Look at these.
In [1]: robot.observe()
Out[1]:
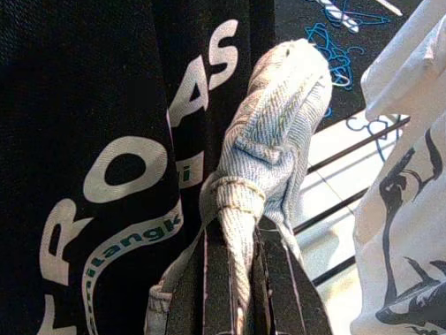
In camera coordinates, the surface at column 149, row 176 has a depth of 15.0 cm.
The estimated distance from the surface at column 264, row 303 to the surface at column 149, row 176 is 9.1 cm.
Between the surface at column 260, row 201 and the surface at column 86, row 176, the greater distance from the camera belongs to the surface at column 86, row 176.
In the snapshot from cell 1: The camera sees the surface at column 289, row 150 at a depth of 9.0 cm.
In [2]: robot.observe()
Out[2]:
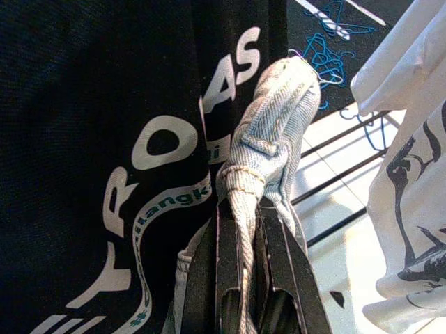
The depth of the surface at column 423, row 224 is 36.4 cm.
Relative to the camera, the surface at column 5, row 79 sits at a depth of 7.6 cm.
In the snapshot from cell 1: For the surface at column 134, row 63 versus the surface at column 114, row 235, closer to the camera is the surface at column 134, row 63.
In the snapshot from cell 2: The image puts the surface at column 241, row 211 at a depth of 8.3 cm.
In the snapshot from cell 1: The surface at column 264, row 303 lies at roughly 7.2 cm from the camera.
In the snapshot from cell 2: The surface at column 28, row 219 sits 10.8 cm from the camera.
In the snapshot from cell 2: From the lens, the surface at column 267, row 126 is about 9.8 cm away.
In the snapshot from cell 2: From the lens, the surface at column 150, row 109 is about 12.0 cm away.
